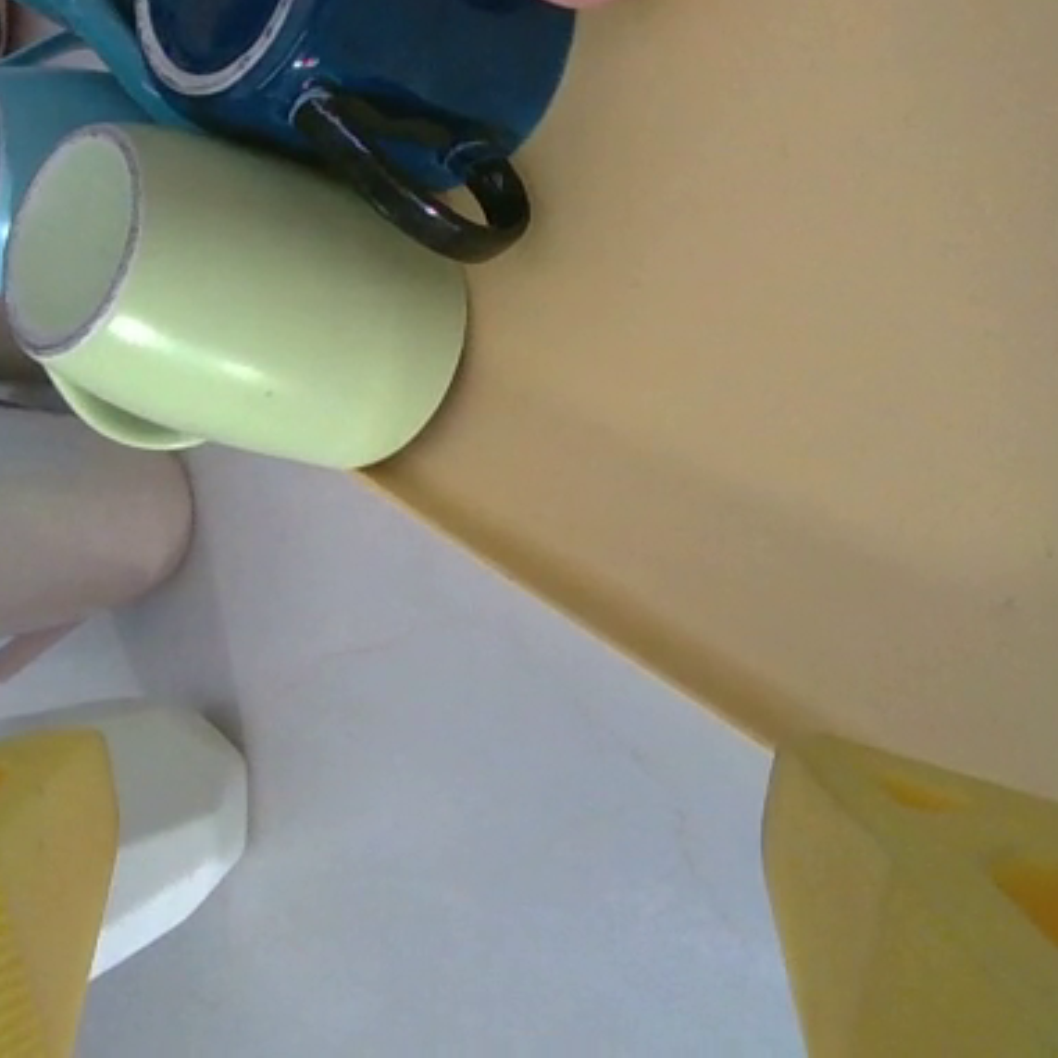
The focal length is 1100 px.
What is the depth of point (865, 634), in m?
0.233
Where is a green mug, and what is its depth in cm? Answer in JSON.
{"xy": [204, 292], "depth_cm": 25.3}
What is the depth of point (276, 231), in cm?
26.6
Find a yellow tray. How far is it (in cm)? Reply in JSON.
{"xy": [889, 384], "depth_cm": 23.2}
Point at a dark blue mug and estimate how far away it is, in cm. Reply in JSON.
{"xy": [323, 15], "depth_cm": 24.4}
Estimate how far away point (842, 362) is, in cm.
23.9
